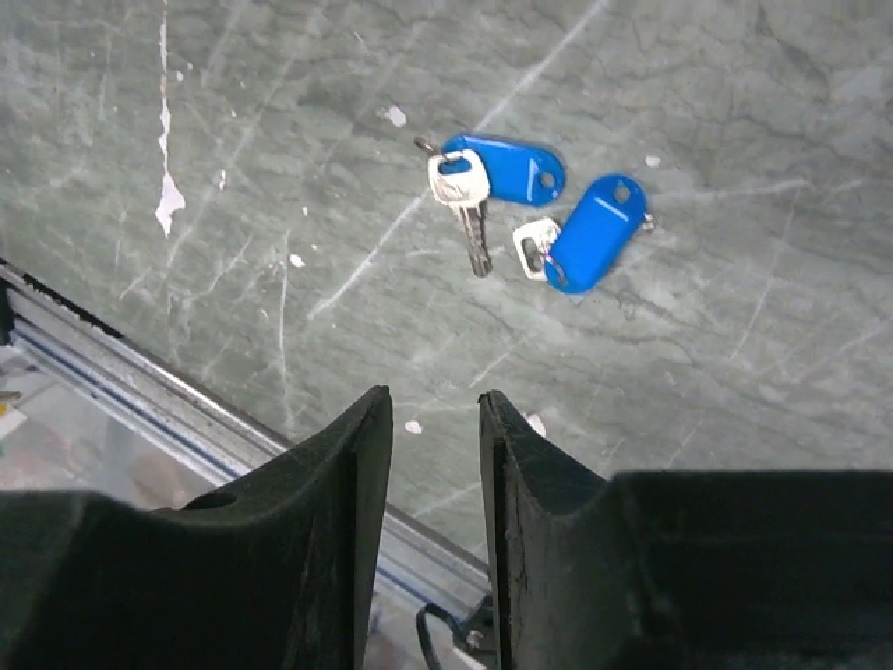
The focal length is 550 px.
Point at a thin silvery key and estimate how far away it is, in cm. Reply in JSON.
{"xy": [463, 191], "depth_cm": 21.7}
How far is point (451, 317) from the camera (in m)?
0.253
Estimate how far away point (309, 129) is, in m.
0.234
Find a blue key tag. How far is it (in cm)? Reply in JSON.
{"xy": [596, 231], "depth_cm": 20.0}
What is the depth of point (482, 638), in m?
0.350
